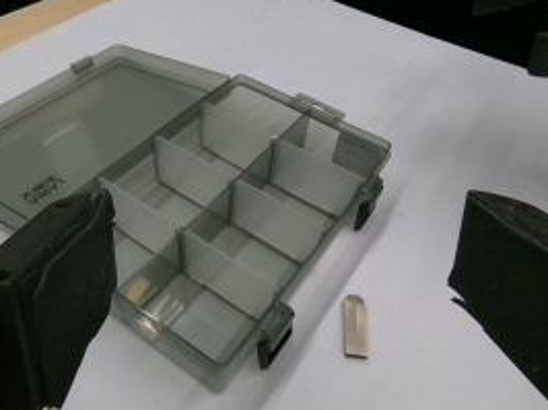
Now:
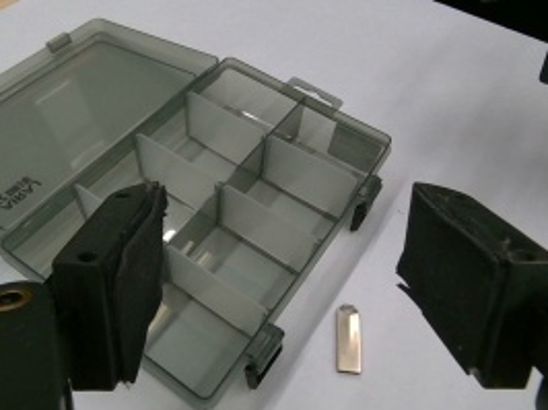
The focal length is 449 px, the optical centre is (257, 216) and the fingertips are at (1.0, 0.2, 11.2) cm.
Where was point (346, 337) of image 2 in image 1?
[354, 325]
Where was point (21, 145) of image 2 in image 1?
[46, 150]
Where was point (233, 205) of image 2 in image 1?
[245, 200]
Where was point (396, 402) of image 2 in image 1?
[404, 386]
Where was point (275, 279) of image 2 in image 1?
[283, 270]
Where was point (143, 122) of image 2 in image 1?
[159, 129]
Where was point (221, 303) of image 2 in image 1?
[232, 292]
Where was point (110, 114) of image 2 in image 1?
[128, 124]
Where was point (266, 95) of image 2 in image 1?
[274, 108]
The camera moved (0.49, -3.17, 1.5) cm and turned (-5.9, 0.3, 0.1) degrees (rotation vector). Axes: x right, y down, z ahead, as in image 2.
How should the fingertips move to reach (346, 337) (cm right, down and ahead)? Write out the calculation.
Match in image 1: (354, 325)
Lens distortion: small
Without the rotation = (354, 325) rotated by (5.9, -0.3, -0.1) degrees = (350, 277)
Disparity in y = 277 - 337 = -60 px
Pixels from centre = 277 - 216 = 61 px
Depth = (focal length * move down - pixels from centre * move ahead) / disparity = (449 * (-3.17) - 61 * 1.5) / (-60) = (-1423.33 - 91.5) / (-60) = -1514.83 / (-60) = 25.2 cm
Right of the camera = (x - centre x) * depth / focal length = (346 - 257) * 25.2 / 449 = 5.0 cm
Down from the camera = (y - centre y) * depth / focal length = (337 - 216) * 25.2 / 449 = 6.8 cm
From the fingertips = (right, down, depth) - fingertips = (5.0, 6.8, 25.2) - (1.0, 0.2, 11.2) = (4.0, 6.6, 14.0) cm
Would the fingertips close on that exact spot? no
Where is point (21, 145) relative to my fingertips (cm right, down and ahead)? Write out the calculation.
Match in image 1: (46, 150)
Lens distortion: small
Without the rotation = (46, 150) rotated by (5.9, -0.3, -0.1) degrees = (39, 102)
Disparity in y = 102 - 145 = -43 px
Pixels from centre = 102 - 216 = -114 px
Depth = (focal length * move down - pixels from centre * move ahead) / disparity = (449 * (-3.17) - (-114) * 1.5) / (-43) = (-1423.33 - (-171)) / (-43) = -1252.33 / (-43) = 29.1 cm
Right of the camera = (x - centre x) * depth / focal length = (21 - 257) * 29.1 / 449 = -15.3 cm
Down from the camera = (y - centre y) * depth / focal length = (145 - 216) * 29.1 / 449 = -4.6 cm
From the fingertips = (right, down, depth) - fingertips = (-15.3, -4.6, 29.1) - (1.0, 0.2, 11.2) = (-16.3, -4.8, 17.9) cm
Would the fingertips close on that exact spot? no
